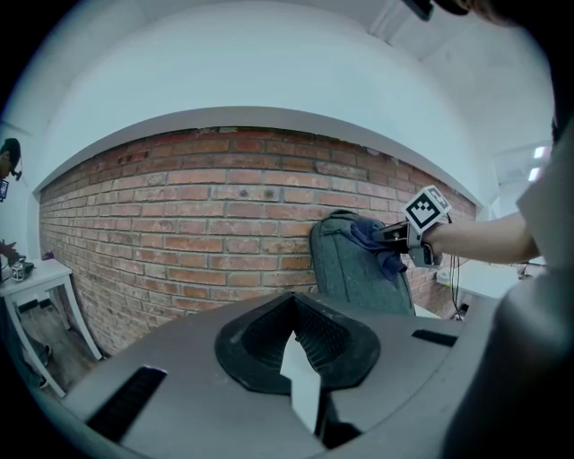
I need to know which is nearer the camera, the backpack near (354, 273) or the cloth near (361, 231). I'd say the backpack.
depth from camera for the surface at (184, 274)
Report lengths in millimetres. The camera is 396 mm from the surface at (184, 274).
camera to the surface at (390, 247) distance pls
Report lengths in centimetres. Roughly 28.7 cm from the viewpoint.
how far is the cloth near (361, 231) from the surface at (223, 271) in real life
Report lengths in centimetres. Around 44.9 cm.
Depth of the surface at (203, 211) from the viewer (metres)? About 0.405 m from the camera.
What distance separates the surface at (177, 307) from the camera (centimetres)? The camera is 39.0 cm from the surface at (177, 307).
